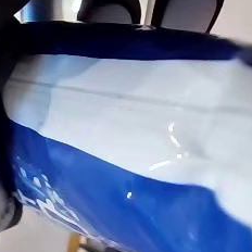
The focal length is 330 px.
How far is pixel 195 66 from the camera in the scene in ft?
0.207

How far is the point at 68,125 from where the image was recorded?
0.212 feet

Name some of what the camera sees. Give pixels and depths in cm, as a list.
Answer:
- tube (166, 162): 6.0 cm

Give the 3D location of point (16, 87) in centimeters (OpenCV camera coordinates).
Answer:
(-2.3, -0.8, 6.7)

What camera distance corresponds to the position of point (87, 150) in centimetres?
6.4

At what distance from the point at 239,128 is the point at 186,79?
0.012 metres

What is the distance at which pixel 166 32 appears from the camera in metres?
0.073

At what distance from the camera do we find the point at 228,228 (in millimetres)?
60

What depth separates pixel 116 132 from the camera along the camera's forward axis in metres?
0.062

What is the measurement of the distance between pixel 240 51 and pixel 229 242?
0.034 m

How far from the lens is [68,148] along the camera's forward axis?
0.065m

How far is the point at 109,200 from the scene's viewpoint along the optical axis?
0.065 metres

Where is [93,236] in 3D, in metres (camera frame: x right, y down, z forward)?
(-0.007, 0.024, 0.075)
